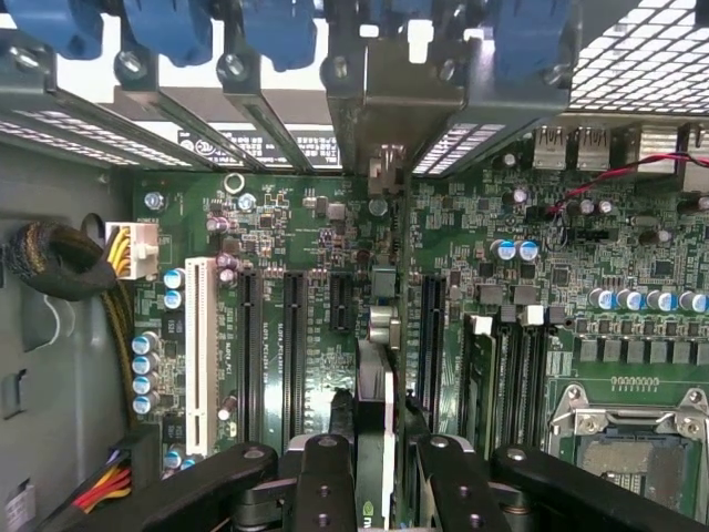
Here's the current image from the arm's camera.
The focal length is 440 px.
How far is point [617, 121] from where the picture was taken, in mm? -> about 160 mm
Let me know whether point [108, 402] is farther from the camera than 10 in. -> no
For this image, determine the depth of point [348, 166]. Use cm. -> about 17 cm
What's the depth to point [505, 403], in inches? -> about 8 in
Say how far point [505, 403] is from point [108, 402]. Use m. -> about 0.18 m
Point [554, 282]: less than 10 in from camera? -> yes
